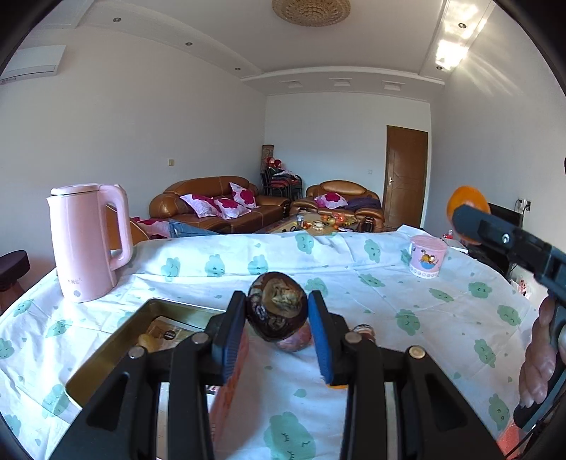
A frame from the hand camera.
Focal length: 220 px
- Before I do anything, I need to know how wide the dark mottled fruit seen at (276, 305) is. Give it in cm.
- 3.7 centimeters.
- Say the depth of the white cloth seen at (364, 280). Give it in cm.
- 43.9 centimeters.
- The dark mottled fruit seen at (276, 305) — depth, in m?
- 0.110 meters.
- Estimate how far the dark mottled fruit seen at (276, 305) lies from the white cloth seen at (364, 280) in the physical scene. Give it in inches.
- 15.1 inches.
